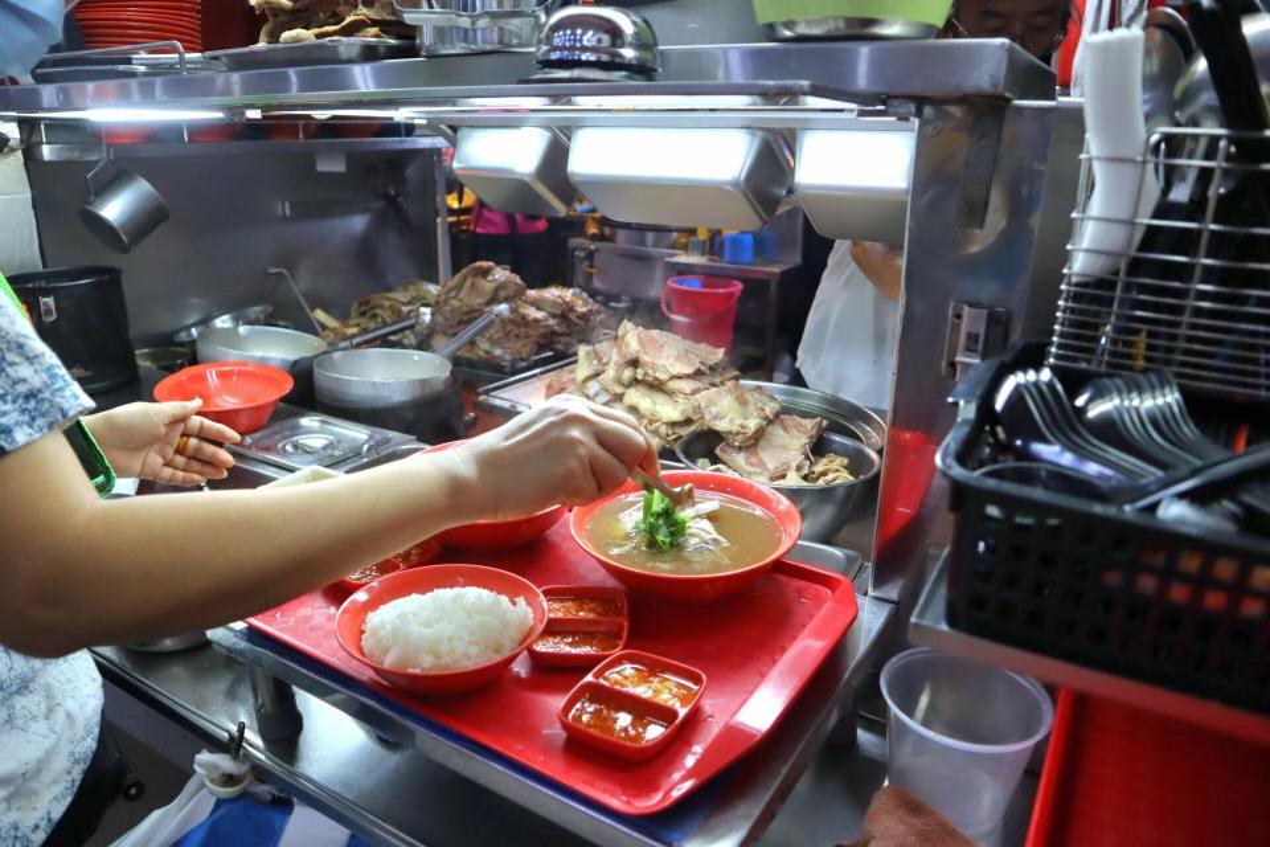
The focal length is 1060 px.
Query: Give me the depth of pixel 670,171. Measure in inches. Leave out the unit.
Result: 40.7
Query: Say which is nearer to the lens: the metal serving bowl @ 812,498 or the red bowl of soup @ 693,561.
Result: red bowl of soup
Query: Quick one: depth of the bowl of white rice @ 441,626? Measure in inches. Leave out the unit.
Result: 29.9
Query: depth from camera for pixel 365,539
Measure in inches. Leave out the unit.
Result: 26.6
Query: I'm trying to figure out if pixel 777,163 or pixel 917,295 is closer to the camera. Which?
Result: pixel 917,295
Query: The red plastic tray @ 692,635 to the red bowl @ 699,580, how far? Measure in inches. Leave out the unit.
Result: 1.8
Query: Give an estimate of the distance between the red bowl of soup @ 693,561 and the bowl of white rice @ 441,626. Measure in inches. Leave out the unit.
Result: 8.3
